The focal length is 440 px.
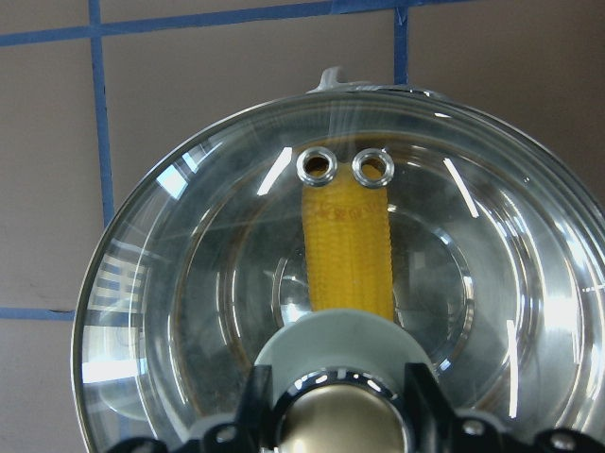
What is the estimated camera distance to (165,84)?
0.35m

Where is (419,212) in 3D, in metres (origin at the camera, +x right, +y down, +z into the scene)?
(0.071, -0.007, 0.278)

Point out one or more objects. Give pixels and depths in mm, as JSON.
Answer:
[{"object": "corn", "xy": [349, 245], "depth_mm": 236}, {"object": "lid", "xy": [190, 283], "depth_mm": 245}]

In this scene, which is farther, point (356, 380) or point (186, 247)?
point (186, 247)

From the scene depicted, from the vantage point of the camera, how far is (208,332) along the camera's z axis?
0.860ft

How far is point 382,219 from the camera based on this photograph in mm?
240

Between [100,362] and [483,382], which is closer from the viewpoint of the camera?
[100,362]

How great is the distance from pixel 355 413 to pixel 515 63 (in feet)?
0.89

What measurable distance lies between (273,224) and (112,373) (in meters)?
0.12

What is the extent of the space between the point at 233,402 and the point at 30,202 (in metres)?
0.26

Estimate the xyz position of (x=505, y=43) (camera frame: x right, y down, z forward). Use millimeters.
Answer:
(137, -126, 304)

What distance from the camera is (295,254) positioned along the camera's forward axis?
290 mm

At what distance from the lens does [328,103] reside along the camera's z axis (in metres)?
0.20

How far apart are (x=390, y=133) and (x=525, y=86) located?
0.15 m

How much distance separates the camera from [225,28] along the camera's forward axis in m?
0.34

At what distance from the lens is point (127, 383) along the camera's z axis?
0.708ft

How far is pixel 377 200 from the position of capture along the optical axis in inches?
9.43

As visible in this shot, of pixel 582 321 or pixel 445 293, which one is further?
pixel 445 293
